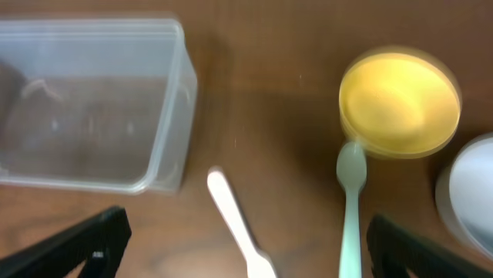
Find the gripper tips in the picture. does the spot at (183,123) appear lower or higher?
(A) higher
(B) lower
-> A
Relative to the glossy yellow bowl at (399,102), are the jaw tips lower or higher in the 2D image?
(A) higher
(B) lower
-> B
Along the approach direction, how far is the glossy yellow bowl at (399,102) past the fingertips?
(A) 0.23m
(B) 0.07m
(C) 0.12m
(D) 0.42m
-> A
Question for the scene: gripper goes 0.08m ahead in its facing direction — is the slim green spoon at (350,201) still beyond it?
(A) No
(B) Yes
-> B
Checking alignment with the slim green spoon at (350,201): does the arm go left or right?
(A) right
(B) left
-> A
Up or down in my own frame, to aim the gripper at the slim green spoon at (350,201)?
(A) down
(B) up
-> A
